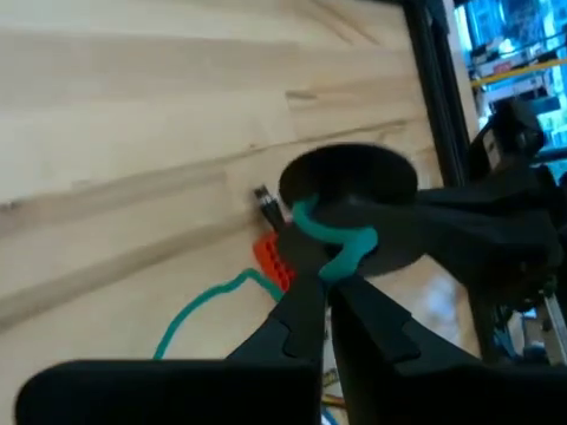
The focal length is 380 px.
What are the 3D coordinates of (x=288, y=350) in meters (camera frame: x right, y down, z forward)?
(0.001, 0.021, 0.059)

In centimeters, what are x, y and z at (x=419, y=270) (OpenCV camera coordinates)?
(16.6, 7.1, 46.5)

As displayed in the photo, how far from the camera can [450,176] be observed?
52.8cm

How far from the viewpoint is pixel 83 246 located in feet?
0.701

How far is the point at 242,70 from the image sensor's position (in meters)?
0.307

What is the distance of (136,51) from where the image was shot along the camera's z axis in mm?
247

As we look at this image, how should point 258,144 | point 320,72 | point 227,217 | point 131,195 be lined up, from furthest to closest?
point 320,72
point 258,144
point 227,217
point 131,195

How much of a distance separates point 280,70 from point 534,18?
3.202 meters

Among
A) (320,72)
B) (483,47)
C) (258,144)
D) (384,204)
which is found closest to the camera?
(384,204)

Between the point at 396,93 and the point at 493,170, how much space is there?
253mm

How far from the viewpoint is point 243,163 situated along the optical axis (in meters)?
0.298

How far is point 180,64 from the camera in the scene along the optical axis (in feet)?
0.881

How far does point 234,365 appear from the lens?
3.5cm

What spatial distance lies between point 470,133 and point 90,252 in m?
0.558

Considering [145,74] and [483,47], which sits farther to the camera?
[483,47]

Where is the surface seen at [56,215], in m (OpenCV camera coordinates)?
(-0.124, 0.002, 0.206)

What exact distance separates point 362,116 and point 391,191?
24.7 centimetres

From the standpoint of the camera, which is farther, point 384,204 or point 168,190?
point 168,190

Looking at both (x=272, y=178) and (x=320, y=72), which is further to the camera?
(x=320, y=72)

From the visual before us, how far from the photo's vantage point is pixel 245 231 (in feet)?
0.954

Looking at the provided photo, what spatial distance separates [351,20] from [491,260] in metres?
0.326

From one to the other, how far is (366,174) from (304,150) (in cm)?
16.5

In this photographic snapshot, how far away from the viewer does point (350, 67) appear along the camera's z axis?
0.409 m
